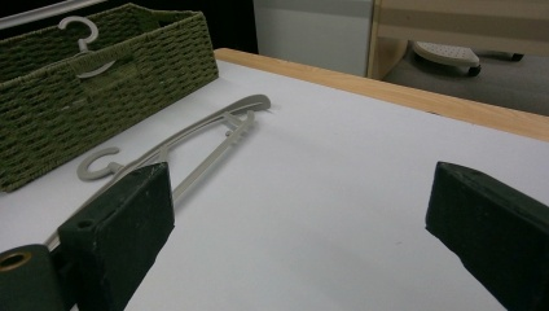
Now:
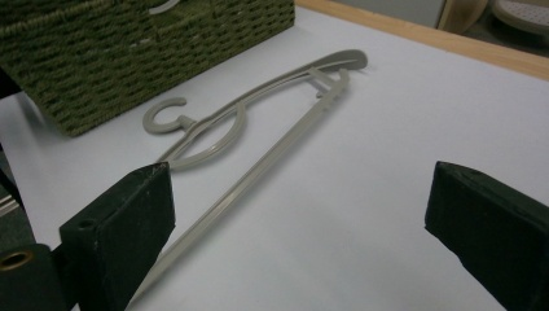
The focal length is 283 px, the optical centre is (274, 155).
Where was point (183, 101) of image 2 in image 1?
[116, 150]
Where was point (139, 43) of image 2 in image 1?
[71, 105]
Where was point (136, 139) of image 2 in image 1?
[70, 187]
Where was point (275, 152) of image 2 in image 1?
[186, 183]
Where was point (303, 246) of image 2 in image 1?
[204, 256]
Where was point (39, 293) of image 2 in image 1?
on the gripper
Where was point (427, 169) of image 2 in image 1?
[309, 182]
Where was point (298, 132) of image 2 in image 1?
[207, 165]
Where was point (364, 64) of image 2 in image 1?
[268, 105]
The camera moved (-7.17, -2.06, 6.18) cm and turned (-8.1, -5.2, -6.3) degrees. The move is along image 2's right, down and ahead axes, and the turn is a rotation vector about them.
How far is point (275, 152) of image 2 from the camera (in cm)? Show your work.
In image 1: (186, 183)
Lens distortion: small
With the camera's turn undone = (186, 183) rotated by (8.1, 5.2, 6.3) degrees = (213, 135)
Parallax in x = 213 - 275 = -62 px
Pixels from centre = 213 - 274 = -61 px
Depth = (focal length * move right - pixels from centre * move ahead) / parallax = (283 * (-7.17) - (-61) * 6.18) / (-62) = (-2029.11 - (-376.98)) / (-62) = -1652.13 / (-62) = 26.6 cm
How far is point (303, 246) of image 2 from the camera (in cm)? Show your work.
In image 1: (204, 256)
Lens distortion: small
With the camera's turn undone = (204, 256) rotated by (8.1, 5.2, 6.3) degrees = (225, 205)
Parallax in x = 225 - 303 = -78 px
Pixels from centre = 225 - 274 = -49 px
Depth = (focal length * move right - pixels from centre * move ahead) / parallax = (283 * (-7.17) - (-49) * 6.18) / (-78) = (-2029.11 - (-302.82)) / (-78) = -1726.29 / (-78) = 22.1 cm
